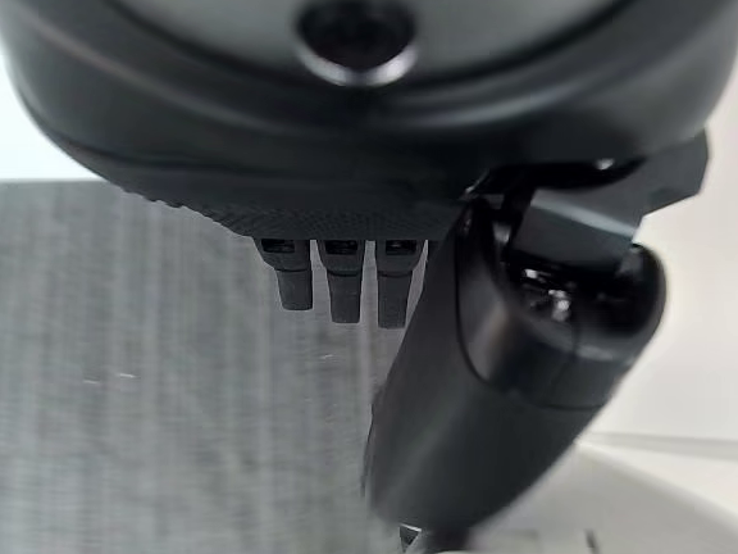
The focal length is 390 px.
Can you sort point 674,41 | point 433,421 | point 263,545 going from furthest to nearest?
point 263,545 → point 433,421 → point 674,41

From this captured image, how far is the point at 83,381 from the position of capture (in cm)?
51.7

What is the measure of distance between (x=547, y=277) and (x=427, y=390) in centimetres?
2.9

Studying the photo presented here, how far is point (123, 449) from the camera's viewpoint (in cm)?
50.2

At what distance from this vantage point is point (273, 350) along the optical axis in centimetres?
53.6

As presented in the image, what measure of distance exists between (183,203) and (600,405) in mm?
76

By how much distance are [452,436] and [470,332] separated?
21 millimetres

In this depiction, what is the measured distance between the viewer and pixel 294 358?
1.755 feet

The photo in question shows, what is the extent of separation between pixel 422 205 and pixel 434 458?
4.7 cm

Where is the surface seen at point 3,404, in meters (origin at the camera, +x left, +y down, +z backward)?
(0.477, 0.167, -0.509)

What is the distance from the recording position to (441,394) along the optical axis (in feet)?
0.217

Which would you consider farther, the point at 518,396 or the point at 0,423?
the point at 0,423

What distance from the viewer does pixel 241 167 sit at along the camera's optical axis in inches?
2.17

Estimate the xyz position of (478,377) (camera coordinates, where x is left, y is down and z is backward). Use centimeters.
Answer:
(-1.8, 1.6, -6.0)

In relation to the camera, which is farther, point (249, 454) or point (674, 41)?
point (249, 454)

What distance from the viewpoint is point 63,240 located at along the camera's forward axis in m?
0.561

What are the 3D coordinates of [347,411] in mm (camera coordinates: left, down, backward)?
(29, 184, -521)

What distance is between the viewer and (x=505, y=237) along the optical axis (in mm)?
60

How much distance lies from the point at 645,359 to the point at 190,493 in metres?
0.545

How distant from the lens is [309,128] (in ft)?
0.162

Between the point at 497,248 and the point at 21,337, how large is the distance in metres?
0.678

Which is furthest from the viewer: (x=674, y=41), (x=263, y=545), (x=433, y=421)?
(x=263, y=545)

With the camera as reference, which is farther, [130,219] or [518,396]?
[130,219]
